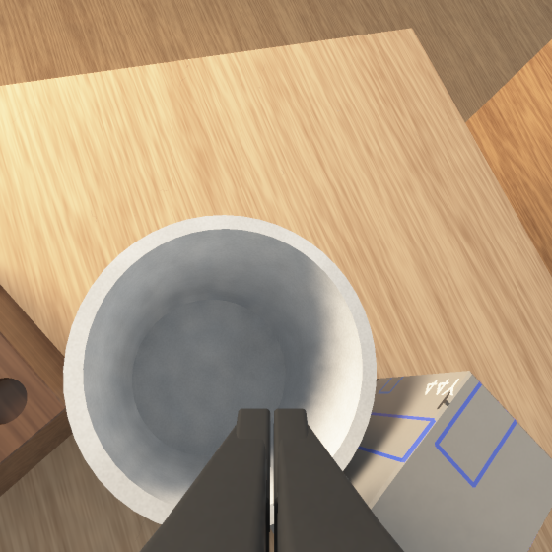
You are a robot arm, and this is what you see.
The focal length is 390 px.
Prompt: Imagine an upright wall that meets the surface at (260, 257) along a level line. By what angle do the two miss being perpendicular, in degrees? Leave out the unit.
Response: 89

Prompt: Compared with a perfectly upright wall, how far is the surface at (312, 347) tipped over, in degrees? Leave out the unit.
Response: 1

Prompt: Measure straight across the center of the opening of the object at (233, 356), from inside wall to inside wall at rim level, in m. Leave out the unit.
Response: 0.083

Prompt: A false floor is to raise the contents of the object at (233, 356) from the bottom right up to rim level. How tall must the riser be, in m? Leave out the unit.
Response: 0.094

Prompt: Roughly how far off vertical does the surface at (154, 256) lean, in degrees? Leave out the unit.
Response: 1

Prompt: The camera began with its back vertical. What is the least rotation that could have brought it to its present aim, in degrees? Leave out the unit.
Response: 69

